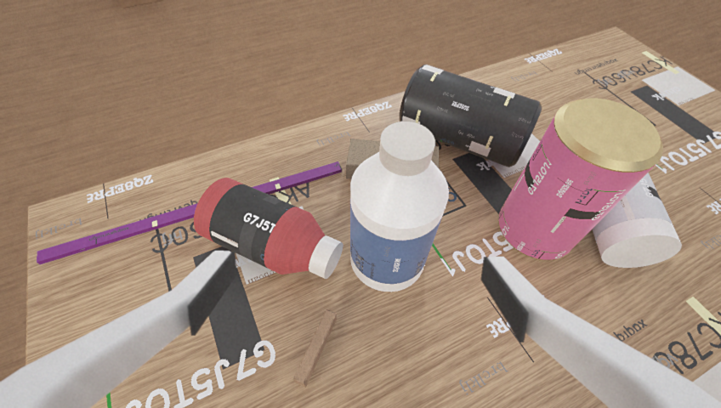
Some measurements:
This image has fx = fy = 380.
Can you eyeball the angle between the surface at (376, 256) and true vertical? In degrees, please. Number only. 0
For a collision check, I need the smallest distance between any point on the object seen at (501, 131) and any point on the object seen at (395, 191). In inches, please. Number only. 4
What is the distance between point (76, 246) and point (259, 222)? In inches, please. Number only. 7
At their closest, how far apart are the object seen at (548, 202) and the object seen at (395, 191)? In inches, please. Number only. 3
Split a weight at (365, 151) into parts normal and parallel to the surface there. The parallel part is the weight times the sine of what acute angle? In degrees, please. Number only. 0
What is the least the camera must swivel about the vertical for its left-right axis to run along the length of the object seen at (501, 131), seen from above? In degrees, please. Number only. 28
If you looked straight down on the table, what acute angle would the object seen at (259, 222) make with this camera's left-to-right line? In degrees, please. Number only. 26
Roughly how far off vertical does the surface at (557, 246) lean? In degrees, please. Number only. 0
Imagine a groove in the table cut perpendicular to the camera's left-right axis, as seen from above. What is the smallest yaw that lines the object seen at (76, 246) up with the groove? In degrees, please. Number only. 65
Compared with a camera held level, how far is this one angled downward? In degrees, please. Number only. 54
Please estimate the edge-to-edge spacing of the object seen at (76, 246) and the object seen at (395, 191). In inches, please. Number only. 3
